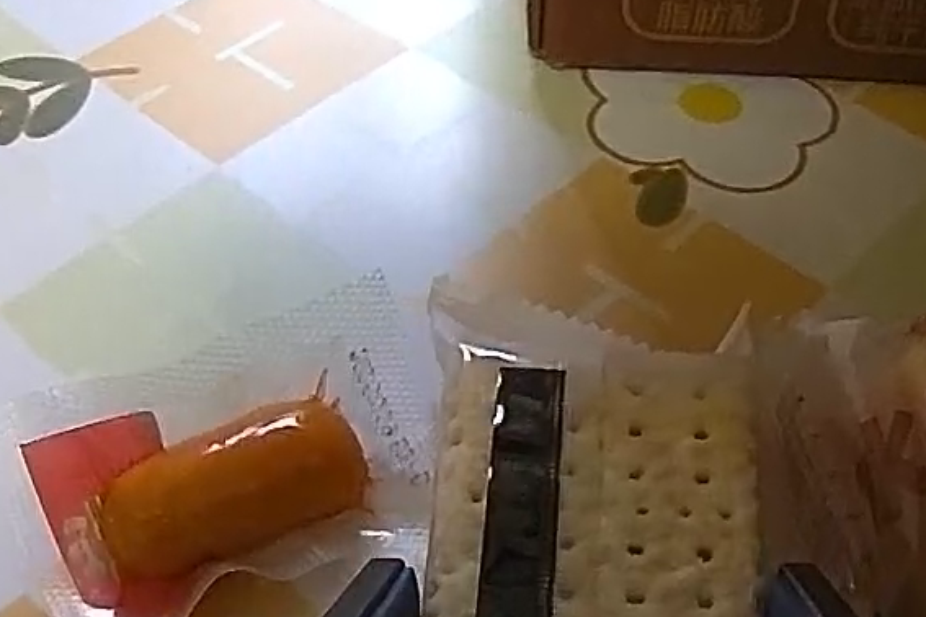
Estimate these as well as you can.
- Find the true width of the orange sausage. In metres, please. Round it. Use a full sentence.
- From the image, the width of the orange sausage is estimated at 0.02 m.
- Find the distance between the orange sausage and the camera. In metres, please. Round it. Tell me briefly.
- The scene depth at the orange sausage is 0.18 m.
